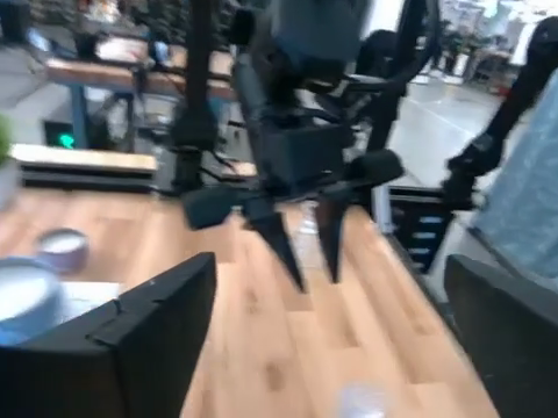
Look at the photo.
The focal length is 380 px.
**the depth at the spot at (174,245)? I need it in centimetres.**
59.7 cm

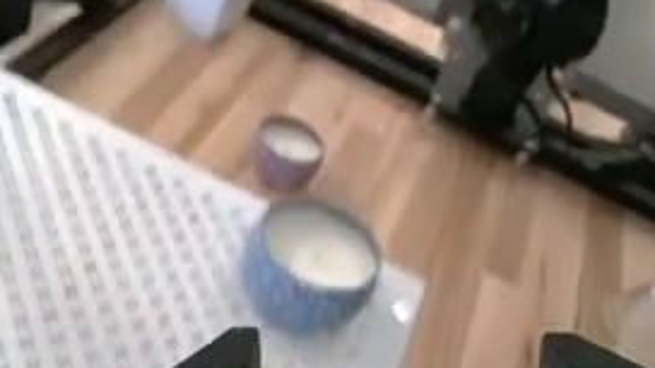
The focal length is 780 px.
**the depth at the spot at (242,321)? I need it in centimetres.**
34.7 cm

